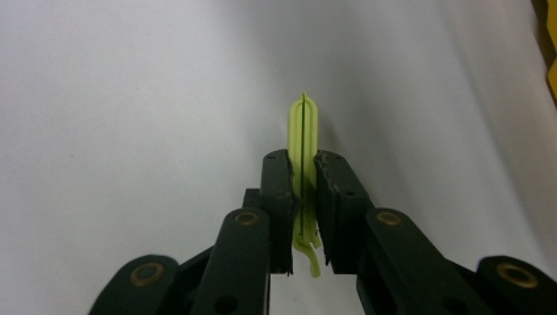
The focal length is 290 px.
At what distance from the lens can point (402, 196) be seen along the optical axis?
0.14 m

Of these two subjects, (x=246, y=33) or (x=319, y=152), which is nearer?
(x=319, y=152)

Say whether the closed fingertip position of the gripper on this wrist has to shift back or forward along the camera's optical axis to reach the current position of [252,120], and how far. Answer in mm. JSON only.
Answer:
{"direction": "forward", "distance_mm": 22}

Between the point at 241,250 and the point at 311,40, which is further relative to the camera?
the point at 311,40

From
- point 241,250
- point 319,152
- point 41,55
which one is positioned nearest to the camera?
point 241,250

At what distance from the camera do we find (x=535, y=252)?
14.8 centimetres

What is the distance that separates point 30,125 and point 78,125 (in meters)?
0.02

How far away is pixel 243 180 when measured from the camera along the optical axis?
135 mm

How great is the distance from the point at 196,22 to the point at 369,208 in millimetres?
112

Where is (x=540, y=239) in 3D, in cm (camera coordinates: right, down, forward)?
(13.7, 4.3, 14.8)

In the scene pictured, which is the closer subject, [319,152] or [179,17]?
[319,152]

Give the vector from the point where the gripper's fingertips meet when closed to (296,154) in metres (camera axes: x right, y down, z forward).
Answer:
(-0.003, -0.007, -0.022)

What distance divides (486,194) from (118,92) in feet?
0.61

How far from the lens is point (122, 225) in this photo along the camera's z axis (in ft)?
0.43

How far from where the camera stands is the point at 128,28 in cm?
12.8

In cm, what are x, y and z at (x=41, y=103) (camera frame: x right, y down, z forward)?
(-10.5, -2.4, 12.6)

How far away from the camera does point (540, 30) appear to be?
14.4 centimetres

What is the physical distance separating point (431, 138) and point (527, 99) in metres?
0.06

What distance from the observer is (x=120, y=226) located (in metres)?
0.13

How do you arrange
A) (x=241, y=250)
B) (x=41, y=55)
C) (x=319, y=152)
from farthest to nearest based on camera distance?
(x=41, y=55)
(x=319, y=152)
(x=241, y=250)

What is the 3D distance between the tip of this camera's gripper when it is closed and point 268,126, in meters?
0.03

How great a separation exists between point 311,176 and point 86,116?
0.349 ft

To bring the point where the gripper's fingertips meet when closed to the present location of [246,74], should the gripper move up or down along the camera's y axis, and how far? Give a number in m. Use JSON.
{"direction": "up", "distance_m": 0.045}

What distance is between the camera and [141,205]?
13.2 centimetres

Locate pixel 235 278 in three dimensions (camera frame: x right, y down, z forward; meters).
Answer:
(-0.008, 0.022, 0.052)

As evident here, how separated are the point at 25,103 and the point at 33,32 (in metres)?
0.03

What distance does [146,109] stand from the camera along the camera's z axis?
0.427 feet
